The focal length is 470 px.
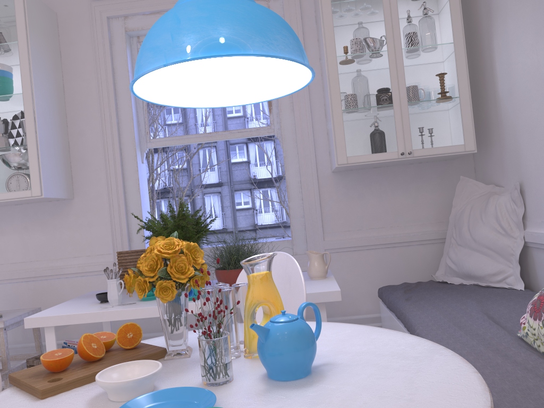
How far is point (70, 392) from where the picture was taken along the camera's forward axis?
1120mm

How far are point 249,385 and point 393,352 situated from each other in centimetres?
38

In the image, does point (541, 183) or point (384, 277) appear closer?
point (541, 183)

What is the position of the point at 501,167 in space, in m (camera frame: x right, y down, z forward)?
(1.33, -0.21, 2.72)

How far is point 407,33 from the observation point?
2774 mm

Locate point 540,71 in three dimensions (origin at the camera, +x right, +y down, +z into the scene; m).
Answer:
(1.26, -0.62, 2.21)

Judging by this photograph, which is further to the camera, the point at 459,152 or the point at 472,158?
the point at 472,158

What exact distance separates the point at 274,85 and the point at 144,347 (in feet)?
3.18

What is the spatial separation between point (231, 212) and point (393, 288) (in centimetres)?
399

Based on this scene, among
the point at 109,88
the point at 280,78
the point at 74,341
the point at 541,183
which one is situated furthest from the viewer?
the point at 109,88

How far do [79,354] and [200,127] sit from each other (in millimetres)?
2338

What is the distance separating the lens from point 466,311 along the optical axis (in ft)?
6.82

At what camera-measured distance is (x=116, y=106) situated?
10.9 ft

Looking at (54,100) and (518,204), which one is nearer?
(518,204)

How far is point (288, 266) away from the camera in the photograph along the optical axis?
1.86m

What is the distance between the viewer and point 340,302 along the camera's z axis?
3171mm

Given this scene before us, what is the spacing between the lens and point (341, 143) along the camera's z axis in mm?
2789

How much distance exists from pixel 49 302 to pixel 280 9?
2.59m

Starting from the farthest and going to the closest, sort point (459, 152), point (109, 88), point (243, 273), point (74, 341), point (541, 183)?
point (109, 88) > point (74, 341) > point (459, 152) > point (541, 183) > point (243, 273)

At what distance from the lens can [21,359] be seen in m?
3.07

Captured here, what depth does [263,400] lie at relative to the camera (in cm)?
96

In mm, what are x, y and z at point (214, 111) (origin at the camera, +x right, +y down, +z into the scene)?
(-414, -662, 3384)

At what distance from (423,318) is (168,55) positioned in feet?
5.02
